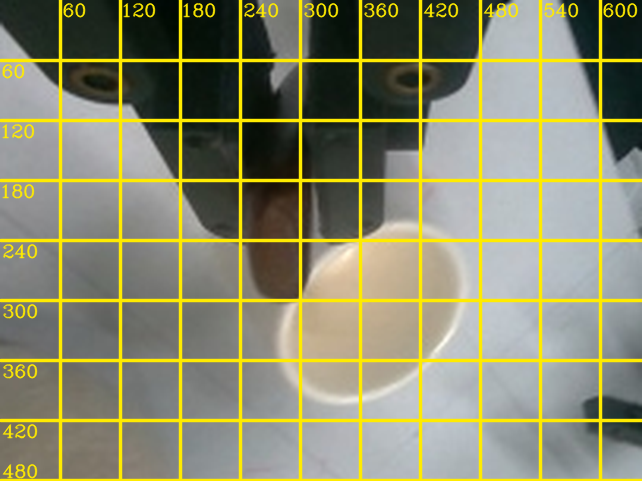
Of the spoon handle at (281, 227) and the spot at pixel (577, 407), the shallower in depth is the spoon handle at (281, 227).
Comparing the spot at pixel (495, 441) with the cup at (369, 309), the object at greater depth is the spot at pixel (495, 441).
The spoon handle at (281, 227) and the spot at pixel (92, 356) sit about 7in from each other.
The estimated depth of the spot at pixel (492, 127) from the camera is 11in.
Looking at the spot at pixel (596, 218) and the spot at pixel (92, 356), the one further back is the spot at pixel (596, 218).
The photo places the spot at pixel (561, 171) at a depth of 12in.
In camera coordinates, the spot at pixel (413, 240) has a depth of 9in.
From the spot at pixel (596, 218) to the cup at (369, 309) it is 6in.
